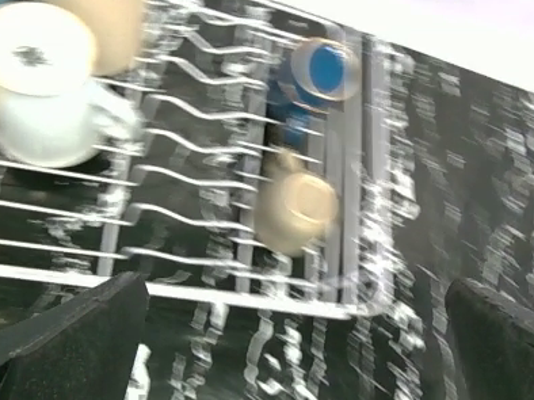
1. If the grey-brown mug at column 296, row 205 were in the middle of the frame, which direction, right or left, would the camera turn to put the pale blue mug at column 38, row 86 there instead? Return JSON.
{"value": "left"}
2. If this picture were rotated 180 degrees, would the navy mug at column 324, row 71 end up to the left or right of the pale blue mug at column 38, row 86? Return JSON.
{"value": "left"}
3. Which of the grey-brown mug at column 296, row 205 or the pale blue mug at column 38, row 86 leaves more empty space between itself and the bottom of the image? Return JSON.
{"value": "the pale blue mug"}
